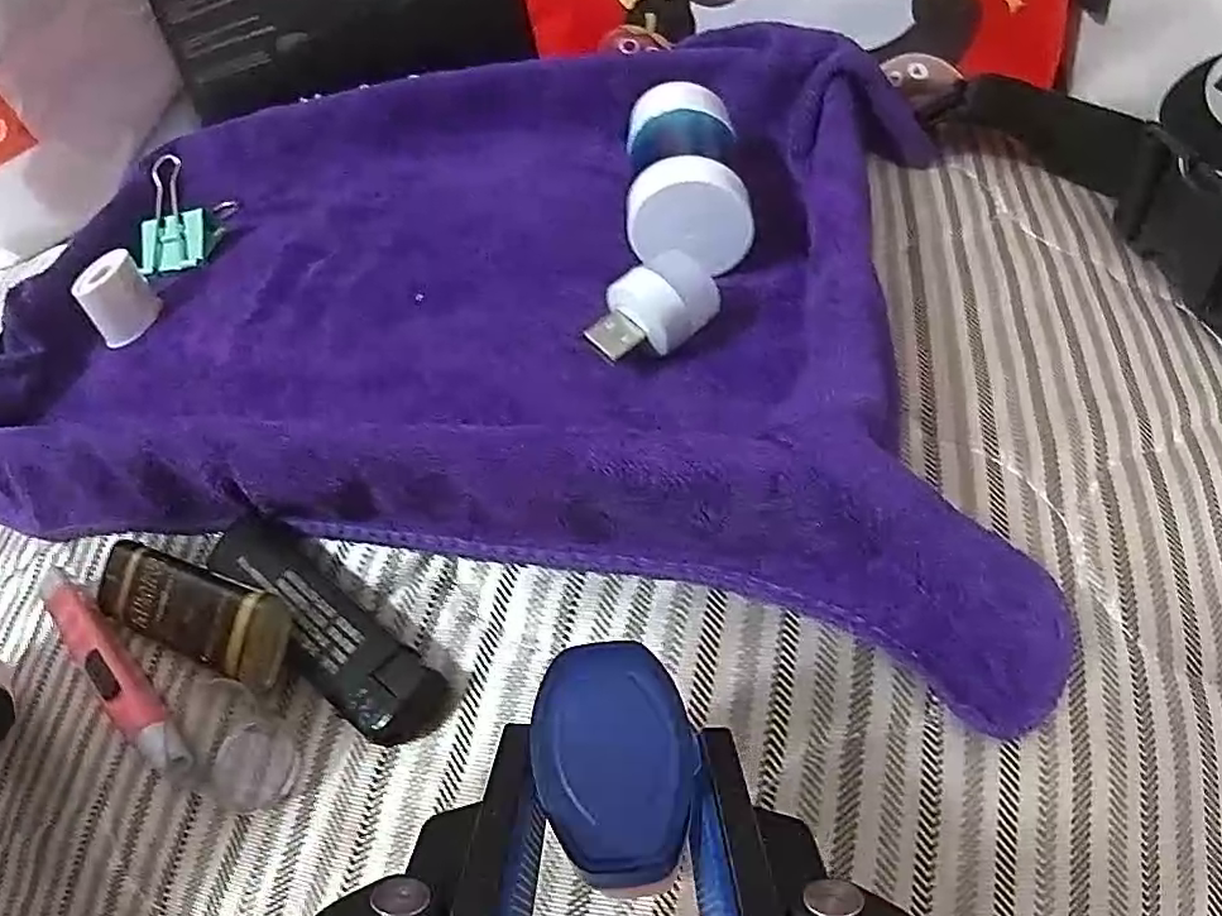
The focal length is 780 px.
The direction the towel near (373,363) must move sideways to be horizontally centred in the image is right.
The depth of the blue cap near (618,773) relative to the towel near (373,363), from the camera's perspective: closer.
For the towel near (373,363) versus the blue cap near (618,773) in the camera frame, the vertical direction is up.
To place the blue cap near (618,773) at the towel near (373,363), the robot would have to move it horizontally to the left in the image.
